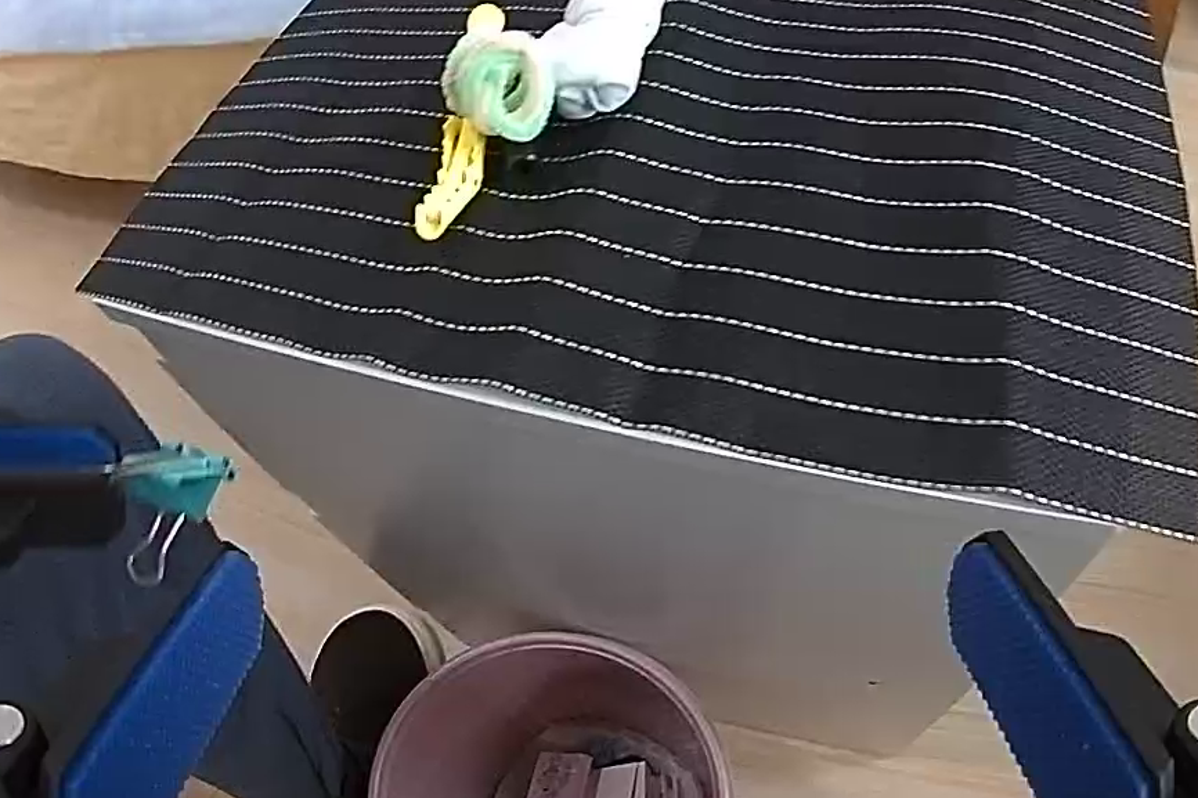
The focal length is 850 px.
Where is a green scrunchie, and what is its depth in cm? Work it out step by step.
Pixel: (504, 89)
Edges: (443, 86), (554, 86)
Size in pixels = 554 - 443 = 111 px
Real size ≈ 3.9 cm
Distance = focal length · real size / size in pixels = 850 · 3.9 / 111 = 29.9 cm
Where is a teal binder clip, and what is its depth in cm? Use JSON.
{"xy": [179, 486], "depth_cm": 16.4}
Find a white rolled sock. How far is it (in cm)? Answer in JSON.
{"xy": [614, 47], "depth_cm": 30.3}
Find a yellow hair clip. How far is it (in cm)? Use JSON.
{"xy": [455, 186], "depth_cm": 30.1}
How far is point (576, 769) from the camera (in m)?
0.567
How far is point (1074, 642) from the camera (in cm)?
7.9
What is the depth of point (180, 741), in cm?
7.9
